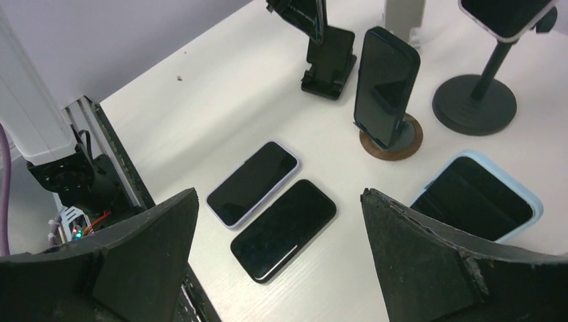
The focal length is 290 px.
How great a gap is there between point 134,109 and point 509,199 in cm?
63.5

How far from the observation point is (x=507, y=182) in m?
0.225

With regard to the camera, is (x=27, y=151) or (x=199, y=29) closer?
(x=27, y=151)

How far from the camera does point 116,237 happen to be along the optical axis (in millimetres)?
84

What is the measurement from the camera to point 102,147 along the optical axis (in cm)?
56.9

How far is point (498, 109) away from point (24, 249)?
787 mm

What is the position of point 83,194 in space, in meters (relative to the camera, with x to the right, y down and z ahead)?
(-0.290, 0.047, 0.418)

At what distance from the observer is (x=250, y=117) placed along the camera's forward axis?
528mm

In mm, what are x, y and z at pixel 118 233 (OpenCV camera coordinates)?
(-50, 22, 89)

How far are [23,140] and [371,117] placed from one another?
43.1cm

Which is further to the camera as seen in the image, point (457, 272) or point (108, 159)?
point (108, 159)

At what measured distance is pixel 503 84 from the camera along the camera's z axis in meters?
0.438

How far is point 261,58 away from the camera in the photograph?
1.981 ft

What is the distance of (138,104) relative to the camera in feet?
2.001

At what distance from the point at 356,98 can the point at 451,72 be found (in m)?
0.216

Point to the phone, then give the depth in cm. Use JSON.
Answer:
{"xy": [384, 80], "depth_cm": 32.8}

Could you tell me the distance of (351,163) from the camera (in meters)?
0.441

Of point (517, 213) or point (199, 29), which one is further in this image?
point (199, 29)
